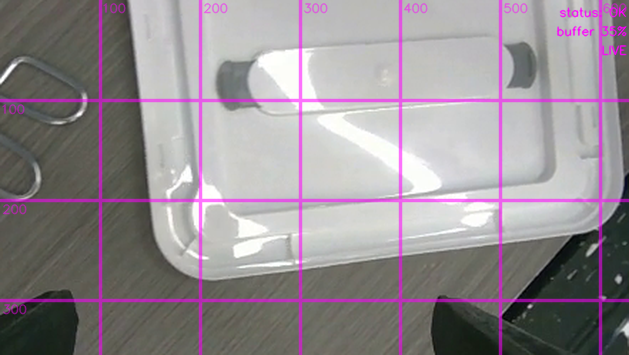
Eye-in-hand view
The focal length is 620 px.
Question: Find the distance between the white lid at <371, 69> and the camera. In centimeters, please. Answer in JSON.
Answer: {"value_cm": 38.2}

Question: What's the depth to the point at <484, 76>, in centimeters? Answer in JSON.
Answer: {"value_cm": 40.1}

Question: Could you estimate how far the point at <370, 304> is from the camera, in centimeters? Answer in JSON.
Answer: {"value_cm": 38.0}

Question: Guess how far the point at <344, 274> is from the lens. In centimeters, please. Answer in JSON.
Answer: {"value_cm": 37.7}

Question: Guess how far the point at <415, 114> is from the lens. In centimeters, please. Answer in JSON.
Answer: {"value_cm": 38.9}

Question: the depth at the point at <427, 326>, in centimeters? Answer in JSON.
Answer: {"value_cm": 38.9}

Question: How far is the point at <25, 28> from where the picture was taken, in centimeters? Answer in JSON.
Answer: {"value_cm": 33.6}

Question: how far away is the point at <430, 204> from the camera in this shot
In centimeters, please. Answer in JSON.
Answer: {"value_cm": 38.6}

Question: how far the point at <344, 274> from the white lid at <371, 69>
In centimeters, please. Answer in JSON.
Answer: {"value_cm": 12.5}

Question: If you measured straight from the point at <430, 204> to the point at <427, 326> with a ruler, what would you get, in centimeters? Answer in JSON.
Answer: {"value_cm": 7.8}

